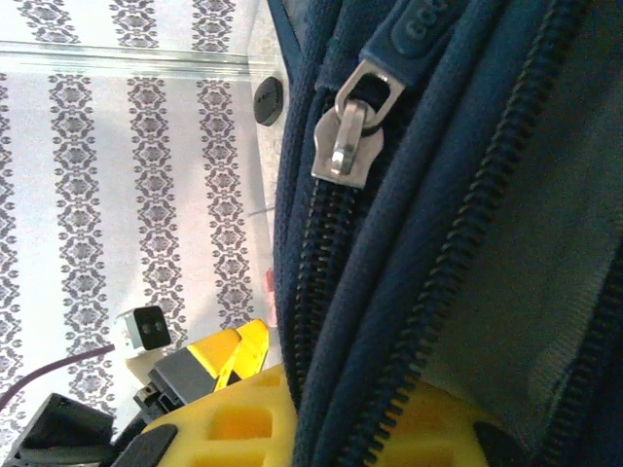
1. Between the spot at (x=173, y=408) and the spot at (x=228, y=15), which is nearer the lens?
The spot at (x=173, y=408) is in front.
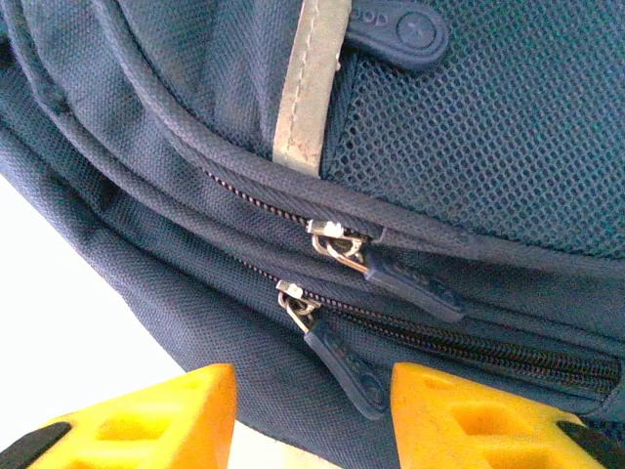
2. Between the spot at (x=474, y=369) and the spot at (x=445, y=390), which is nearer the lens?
The spot at (x=445, y=390) is in front.
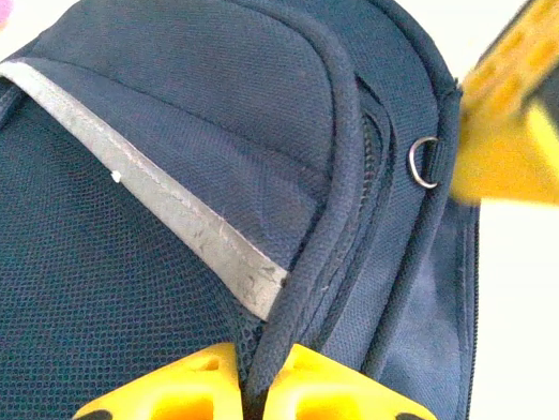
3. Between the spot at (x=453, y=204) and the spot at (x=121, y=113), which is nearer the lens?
The spot at (x=121, y=113) is in front.
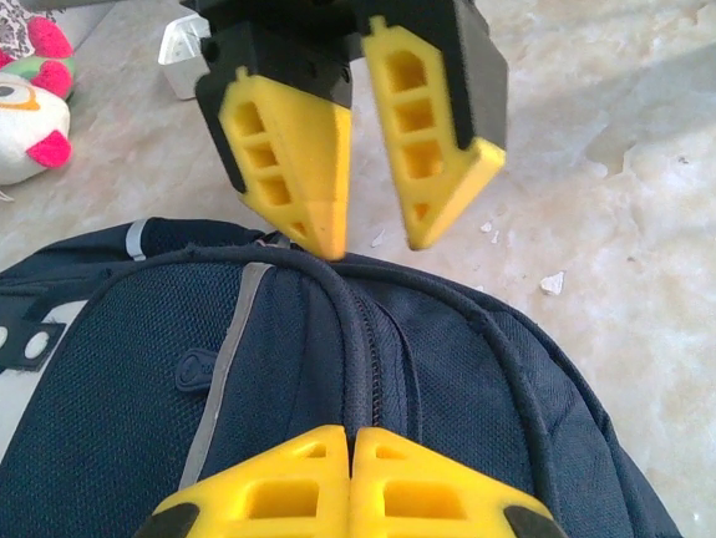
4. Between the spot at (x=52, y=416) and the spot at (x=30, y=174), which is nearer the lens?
The spot at (x=52, y=416) is in front.
